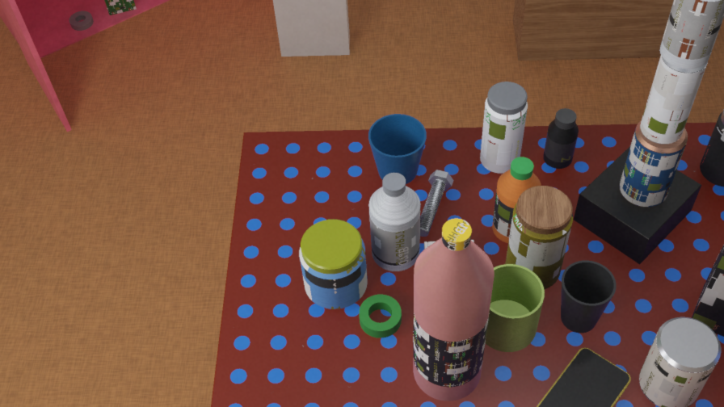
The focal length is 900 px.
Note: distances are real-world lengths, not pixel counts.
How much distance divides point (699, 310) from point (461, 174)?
0.396 m

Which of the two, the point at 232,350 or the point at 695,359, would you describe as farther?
the point at 232,350

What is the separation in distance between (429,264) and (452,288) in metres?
0.036

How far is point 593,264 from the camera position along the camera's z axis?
1167 millimetres

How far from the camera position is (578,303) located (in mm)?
1133

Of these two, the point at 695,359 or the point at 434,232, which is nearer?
the point at 695,359

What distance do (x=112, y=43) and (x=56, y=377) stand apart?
1.140 meters

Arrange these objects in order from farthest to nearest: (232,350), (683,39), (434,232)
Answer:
1. (434,232)
2. (232,350)
3. (683,39)

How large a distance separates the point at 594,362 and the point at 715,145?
1.235 feet

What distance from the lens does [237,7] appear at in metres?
2.872

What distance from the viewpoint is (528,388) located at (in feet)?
3.797

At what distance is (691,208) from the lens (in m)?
1.308

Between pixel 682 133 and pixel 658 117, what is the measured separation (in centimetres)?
5.7

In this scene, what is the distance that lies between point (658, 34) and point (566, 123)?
1.435 m

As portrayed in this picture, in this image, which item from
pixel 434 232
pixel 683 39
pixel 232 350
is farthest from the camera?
pixel 434 232

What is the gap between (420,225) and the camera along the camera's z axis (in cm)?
129.4

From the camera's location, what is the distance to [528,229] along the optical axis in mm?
1145

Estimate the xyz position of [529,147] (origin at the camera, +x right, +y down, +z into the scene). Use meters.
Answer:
(0.261, -0.087, 1.405)

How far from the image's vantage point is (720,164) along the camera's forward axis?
130.5 cm

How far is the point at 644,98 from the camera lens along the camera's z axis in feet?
8.390

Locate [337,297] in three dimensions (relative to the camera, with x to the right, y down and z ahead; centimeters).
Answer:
(-3.3, 12.6, 121.1)

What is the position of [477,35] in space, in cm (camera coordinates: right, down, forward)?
(35.2, -50.9, 274.5)
